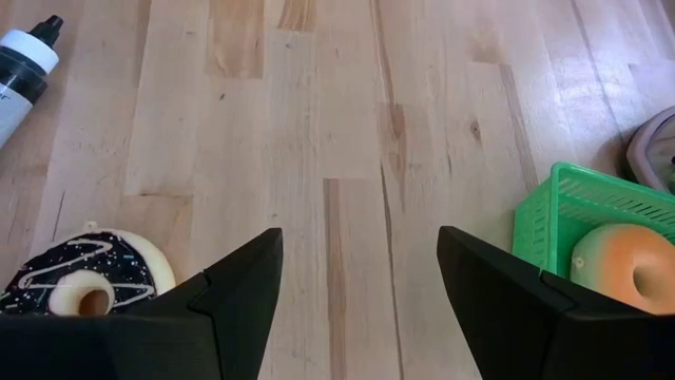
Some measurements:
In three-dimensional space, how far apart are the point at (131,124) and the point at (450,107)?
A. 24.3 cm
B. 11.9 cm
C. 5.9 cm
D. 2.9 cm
A
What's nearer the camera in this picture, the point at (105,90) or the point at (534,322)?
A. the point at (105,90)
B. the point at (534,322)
B
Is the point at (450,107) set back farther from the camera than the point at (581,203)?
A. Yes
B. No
A
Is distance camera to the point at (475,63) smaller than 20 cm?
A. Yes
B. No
B
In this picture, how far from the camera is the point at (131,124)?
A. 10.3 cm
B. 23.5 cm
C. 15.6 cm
B
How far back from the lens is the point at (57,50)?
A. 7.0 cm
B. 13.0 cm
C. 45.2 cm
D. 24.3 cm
D
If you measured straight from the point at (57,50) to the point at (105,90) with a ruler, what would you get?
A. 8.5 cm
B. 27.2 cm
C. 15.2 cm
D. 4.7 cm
D
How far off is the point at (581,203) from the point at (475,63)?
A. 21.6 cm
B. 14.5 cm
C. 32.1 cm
B
